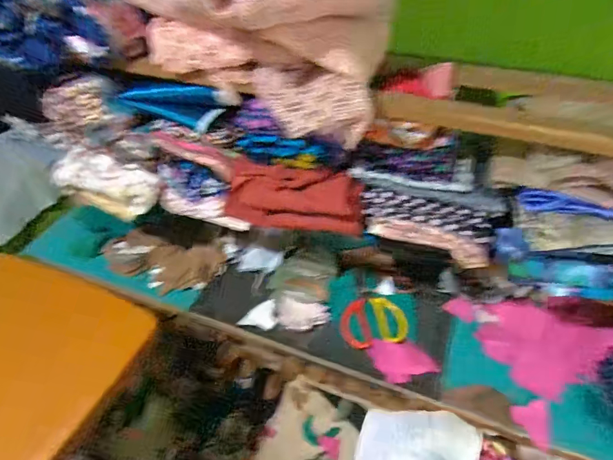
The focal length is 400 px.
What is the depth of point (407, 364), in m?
0.759
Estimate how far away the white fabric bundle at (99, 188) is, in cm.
76.2
